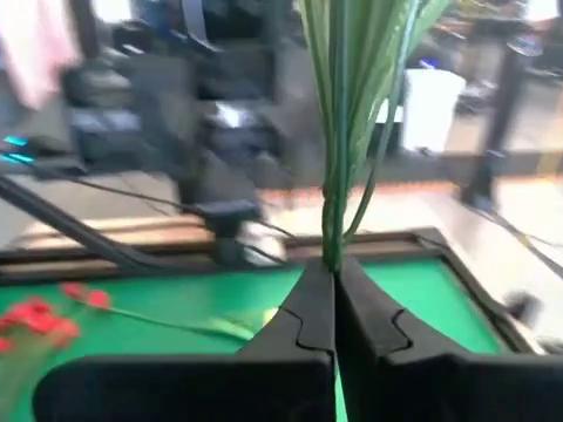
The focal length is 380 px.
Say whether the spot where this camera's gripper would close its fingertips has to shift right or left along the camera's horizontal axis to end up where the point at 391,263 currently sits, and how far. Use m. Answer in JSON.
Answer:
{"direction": "right", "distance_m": 0.173}

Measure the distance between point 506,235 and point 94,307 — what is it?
7.992 feet

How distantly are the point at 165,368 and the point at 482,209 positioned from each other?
290.8 cm

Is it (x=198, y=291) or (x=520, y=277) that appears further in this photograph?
(x=520, y=277)

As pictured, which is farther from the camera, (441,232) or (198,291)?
(441,232)

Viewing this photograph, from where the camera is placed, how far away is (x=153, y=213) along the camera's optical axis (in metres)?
0.776

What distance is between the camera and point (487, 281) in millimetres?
577

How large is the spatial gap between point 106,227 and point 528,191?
120.55 inches

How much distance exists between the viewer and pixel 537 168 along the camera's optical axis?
319.1cm

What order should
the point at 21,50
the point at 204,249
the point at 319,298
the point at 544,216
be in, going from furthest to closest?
the point at 21,50 → the point at 544,216 → the point at 204,249 → the point at 319,298

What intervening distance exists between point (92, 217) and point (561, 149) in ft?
13.856

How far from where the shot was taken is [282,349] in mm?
59

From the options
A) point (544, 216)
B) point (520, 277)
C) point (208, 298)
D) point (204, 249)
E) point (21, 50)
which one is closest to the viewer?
point (208, 298)

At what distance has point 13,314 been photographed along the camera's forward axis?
49.0cm

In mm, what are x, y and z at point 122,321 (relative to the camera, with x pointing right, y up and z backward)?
(-216, -152, -524)

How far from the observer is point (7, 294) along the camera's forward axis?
0.562 meters

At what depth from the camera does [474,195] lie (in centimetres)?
271.0

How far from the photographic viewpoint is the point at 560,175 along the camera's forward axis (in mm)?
3072

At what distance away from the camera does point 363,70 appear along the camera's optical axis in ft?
0.335

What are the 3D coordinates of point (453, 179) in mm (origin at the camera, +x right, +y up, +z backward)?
(1376, 248, -2979)

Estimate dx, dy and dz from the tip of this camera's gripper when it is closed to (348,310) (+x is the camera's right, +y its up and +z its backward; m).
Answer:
(-0.001, -0.001, 0.029)

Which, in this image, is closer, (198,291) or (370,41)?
(370,41)

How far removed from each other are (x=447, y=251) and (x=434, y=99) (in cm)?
286.5

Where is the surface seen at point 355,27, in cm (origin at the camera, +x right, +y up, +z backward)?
(2.0, 4.8, -9.9)

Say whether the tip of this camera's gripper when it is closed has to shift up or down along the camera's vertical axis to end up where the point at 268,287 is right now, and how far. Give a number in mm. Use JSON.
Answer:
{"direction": "down", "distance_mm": 99}

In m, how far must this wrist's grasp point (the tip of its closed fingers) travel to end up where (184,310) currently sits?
0.477

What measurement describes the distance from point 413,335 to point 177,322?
19.98 inches
